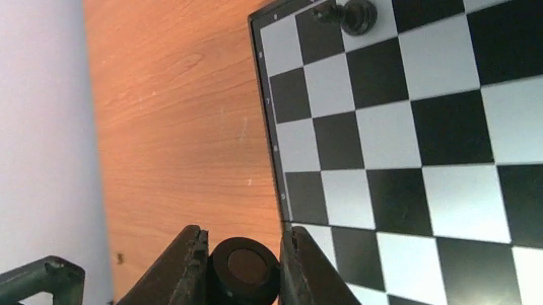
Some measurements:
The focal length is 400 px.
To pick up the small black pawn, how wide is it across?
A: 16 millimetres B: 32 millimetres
A: 16 millimetres
